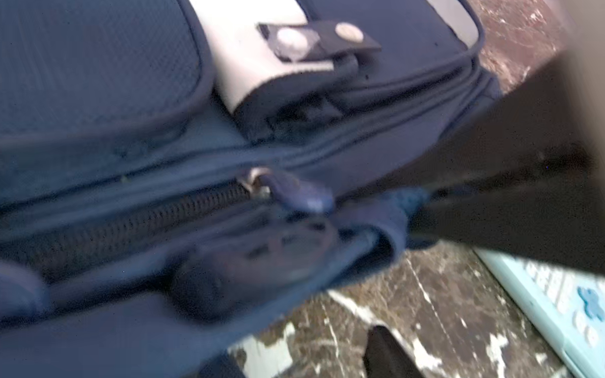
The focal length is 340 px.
Operator: Roughly how far is the light blue calculator near (594, 345) from the spot at (546, 368) in the actual scene?
Robot: 3.2 cm
Operator: How far off is the light blue calculator near (594, 345) from whoever took this picture?
Robot: 22.9 cm
Operator: What's the depth to the spot at (456, 369)?
Robot: 19.6 cm
